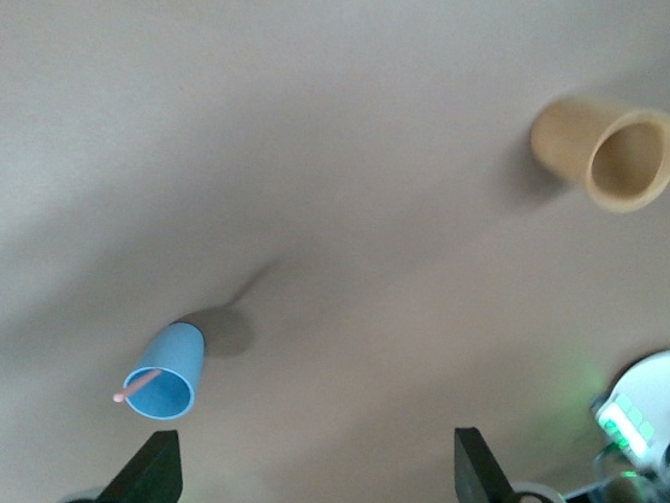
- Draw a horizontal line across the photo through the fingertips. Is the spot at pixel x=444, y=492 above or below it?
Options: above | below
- below
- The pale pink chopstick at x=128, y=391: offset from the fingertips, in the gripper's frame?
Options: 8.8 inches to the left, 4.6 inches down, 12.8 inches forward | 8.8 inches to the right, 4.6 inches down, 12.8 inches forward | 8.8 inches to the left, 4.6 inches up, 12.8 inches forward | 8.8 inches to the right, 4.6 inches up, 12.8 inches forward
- 8.8 inches to the left, 4.6 inches down, 12.8 inches forward
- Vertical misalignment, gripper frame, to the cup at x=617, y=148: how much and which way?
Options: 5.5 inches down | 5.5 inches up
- 5.5 inches up
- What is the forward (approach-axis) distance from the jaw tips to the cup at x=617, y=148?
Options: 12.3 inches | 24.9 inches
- 12.3 inches
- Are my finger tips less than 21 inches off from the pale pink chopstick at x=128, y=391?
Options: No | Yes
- Yes
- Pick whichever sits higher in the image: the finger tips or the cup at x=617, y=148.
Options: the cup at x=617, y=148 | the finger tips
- the cup at x=617, y=148
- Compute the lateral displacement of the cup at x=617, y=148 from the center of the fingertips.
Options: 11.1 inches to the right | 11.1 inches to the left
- 11.1 inches to the right
